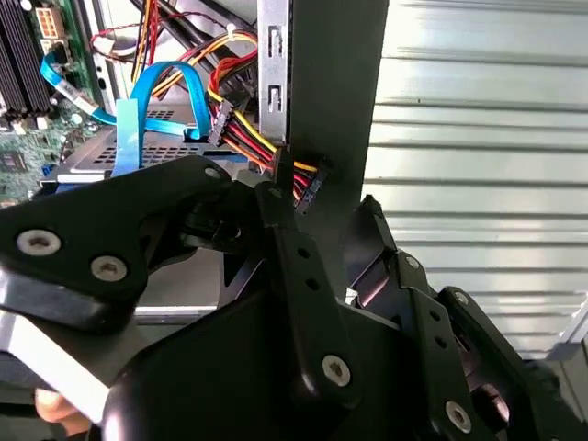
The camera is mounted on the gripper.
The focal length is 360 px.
Tell me how far into the scene the spot at 17,230 sits, measured from the camera. Measure in inches. Reply in plain English. The range from the camera to the spot at 17,230 is 2.5 in.
2.5 in — is the spot at 154,65 closer than that to the camera? No
Estimate the true distance between the spot at 524,379 and the spot at 424,321. Measure in inches. Reply in plain English. The Euclidean distance from the spot at 524,379 to the spot at 424,321 measures 1.2 in.
The spot at 524,379 — depth in inches? Reply in plain English. Relative to the camera, the spot at 524,379 sits at a depth of 3.6 in.
